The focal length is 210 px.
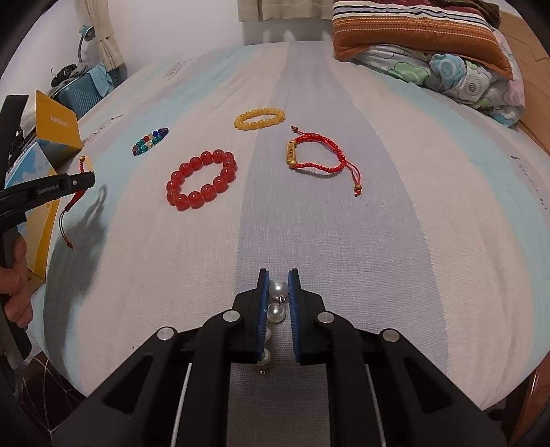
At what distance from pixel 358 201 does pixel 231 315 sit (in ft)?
0.45

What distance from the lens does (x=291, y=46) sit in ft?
2.33

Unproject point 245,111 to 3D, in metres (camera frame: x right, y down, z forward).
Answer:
(-0.055, -0.176, 0.295)

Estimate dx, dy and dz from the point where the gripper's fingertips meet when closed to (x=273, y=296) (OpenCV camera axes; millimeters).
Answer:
(-5, 6, -10)

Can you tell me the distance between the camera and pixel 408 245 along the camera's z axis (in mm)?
142

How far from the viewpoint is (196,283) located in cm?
13.5

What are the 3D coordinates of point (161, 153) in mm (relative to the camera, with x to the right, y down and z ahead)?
(-160, -95, 239)

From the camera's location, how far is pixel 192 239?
0.514ft

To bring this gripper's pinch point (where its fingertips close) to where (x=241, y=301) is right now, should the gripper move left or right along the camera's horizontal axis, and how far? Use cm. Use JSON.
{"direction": "left", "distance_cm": 1.8}

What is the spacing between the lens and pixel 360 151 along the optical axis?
8.34 inches

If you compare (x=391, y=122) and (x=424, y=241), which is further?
(x=391, y=122)

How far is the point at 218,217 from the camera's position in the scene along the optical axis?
16.9cm

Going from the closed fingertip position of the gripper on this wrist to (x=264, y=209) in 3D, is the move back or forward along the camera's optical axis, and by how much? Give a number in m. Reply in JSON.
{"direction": "forward", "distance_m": 0.041}

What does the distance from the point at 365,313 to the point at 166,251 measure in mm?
153

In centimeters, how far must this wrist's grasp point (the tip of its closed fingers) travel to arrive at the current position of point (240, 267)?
3.2

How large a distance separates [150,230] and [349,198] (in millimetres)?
177

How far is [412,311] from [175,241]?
0.606 feet

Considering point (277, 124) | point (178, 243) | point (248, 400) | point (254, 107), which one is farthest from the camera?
point (254, 107)

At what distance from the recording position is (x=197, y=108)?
335 mm

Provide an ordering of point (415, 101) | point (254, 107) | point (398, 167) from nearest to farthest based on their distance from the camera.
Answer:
1. point (398, 167)
2. point (254, 107)
3. point (415, 101)

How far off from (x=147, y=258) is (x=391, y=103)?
17.78 inches

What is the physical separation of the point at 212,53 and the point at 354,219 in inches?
45.15

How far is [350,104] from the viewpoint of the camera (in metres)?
0.30

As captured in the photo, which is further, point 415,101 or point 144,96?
point 144,96

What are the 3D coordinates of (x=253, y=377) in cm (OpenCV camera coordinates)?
(-1.6, 8.8, 9.8)

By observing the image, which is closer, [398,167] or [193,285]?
[193,285]

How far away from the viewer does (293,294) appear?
0.10m
